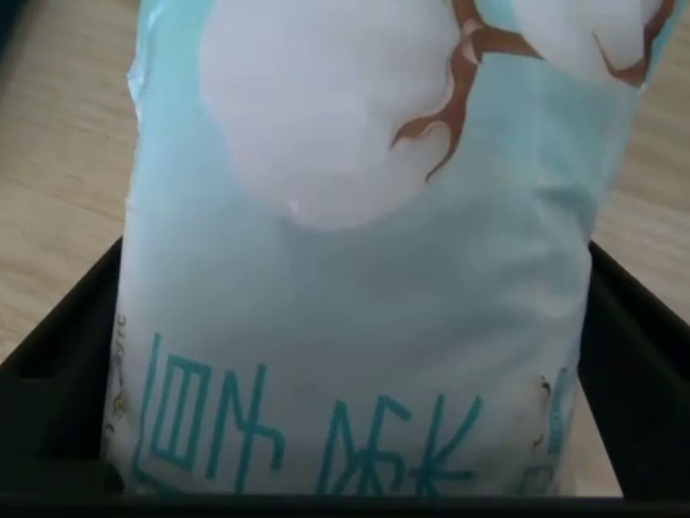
- So how far away from us is point (276, 292) in this picture? Roughly is fine.
- Point (276, 292) has a depth from the camera of 3 in.
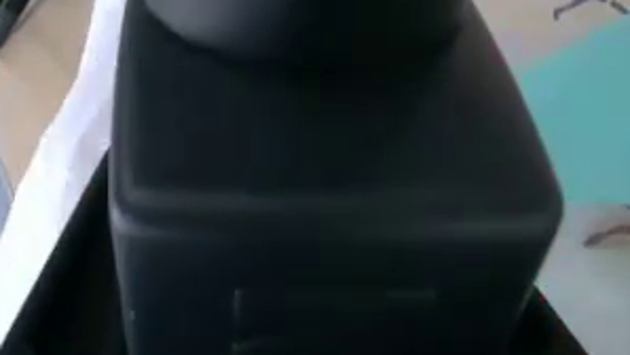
- So how far away from us is point (341, 174) in this picture? Roughly is fine.
- Point (341, 174) has a depth from the camera of 2 in.
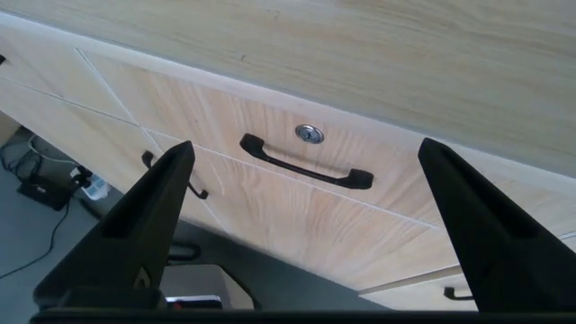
- So how far away from us is point (241, 63) in this picture? Roughly is fine.
- Point (241, 63) has a depth from the camera of 8 in.
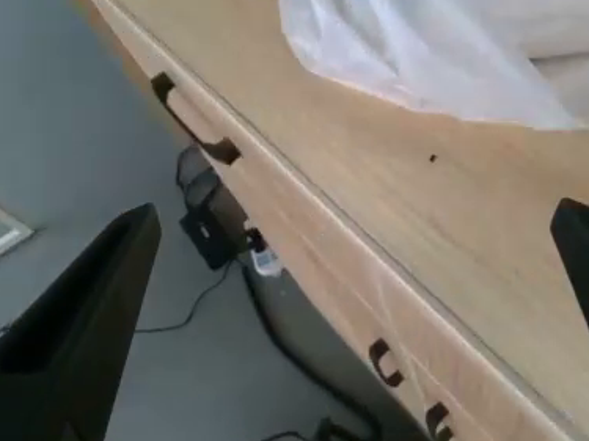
- So how far away from us is the bag at (559, 36) in this picture? Roughly is fine.
- The bag at (559, 36) has a depth from the camera of 7 in.
